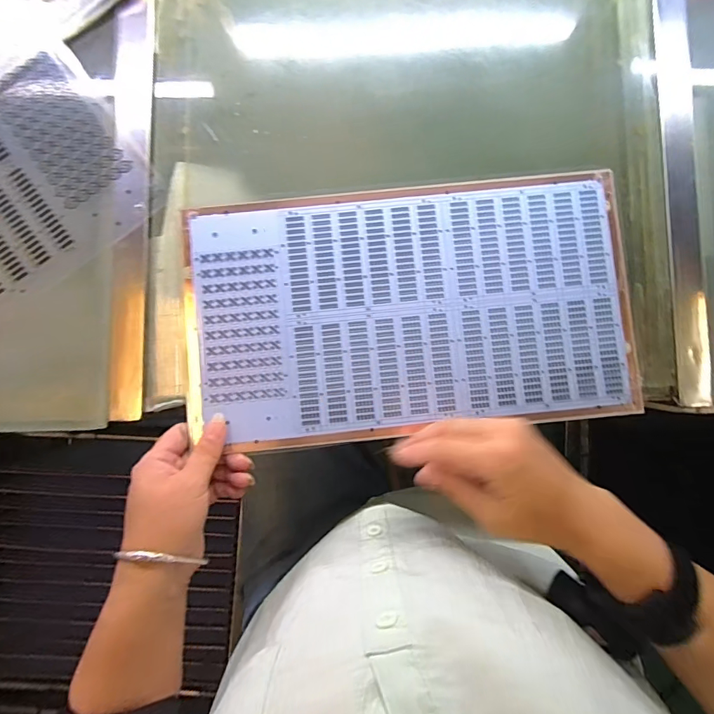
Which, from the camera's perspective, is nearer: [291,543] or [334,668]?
[334,668]

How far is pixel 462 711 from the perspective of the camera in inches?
8.03

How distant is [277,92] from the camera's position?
36.7cm

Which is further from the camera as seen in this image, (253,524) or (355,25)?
(253,524)

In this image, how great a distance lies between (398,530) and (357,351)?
155mm

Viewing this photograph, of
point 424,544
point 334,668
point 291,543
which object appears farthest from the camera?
point 291,543

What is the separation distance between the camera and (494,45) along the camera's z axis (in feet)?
1.136

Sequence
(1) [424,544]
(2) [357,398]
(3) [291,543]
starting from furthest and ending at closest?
(3) [291,543]
(2) [357,398]
(1) [424,544]

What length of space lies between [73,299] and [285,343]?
0.628 feet

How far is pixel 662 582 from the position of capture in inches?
10.36

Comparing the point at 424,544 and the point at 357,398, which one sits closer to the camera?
the point at 424,544

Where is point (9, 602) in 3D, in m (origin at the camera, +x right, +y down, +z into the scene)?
(-0.519, 0.365, 0.735)

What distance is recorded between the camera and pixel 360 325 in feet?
1.207

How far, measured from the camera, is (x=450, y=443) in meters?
0.299

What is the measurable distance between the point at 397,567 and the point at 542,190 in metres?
0.331

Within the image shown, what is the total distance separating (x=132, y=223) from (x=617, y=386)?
455mm

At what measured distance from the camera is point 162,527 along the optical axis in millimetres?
319

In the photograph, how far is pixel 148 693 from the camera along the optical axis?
0.319 metres

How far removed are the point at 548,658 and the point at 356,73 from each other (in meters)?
0.456

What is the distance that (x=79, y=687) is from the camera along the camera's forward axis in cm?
30.3

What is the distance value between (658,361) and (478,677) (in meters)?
0.291

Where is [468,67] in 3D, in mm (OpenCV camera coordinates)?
(104, -271, 350)

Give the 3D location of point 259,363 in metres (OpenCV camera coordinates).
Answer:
(-0.082, 0.003, 0.377)
